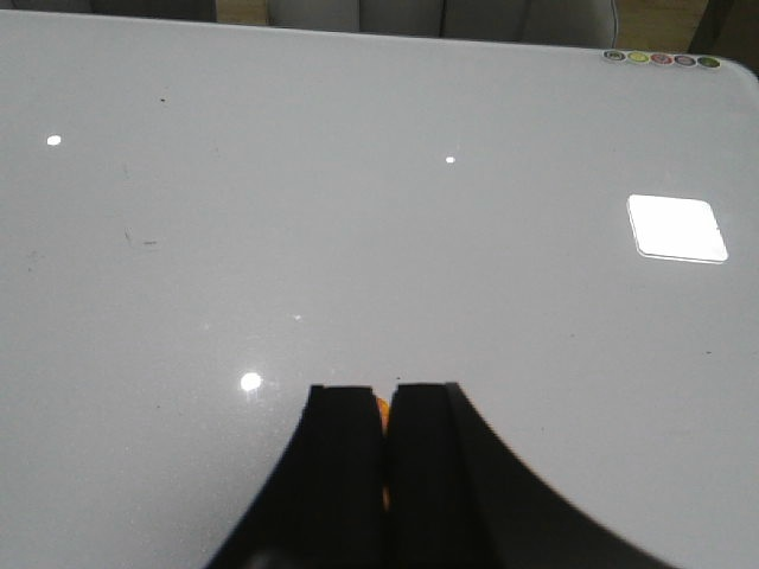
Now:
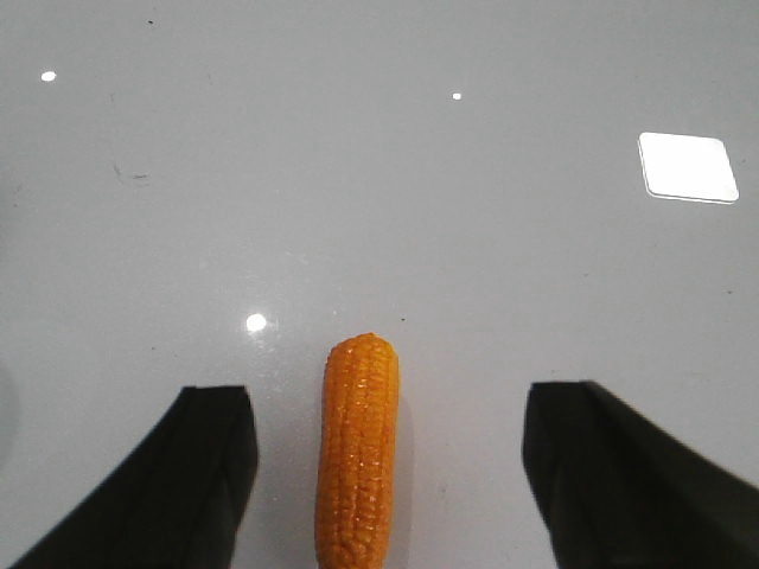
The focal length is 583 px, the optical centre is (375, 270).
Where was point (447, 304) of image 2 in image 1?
[445, 362]
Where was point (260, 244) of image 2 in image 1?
[263, 305]
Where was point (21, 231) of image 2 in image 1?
[34, 294]
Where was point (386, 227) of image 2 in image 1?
[384, 287]
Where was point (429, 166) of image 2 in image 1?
[427, 229]
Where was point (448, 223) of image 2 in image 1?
[445, 283]
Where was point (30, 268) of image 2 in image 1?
[40, 330]
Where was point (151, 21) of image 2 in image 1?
[163, 100]
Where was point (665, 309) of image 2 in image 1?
[660, 367]
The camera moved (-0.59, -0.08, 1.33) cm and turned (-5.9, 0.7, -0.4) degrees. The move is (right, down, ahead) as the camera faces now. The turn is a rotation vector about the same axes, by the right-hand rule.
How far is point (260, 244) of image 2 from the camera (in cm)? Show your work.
Same point in image 1: (263, 305)
Lens distortion: small
With the camera's turn undone = (263, 305) rotated by (5.9, -0.7, 0.4) degrees = (256, 244)
Disparity in x = 256 - 260 = -4 px, too small to triangulate
Estimated depth ~ 42.9 cm
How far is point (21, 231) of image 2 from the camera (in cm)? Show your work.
Same point in image 1: (34, 294)
Lens distortion: small
With the camera's turn undone = (34, 294) rotated by (5.9, -0.7, 0.4) degrees = (24, 231)
Disparity in x = 24 - 21 = 3 px, too small to triangulate
Estimated depth ~ 43.2 cm
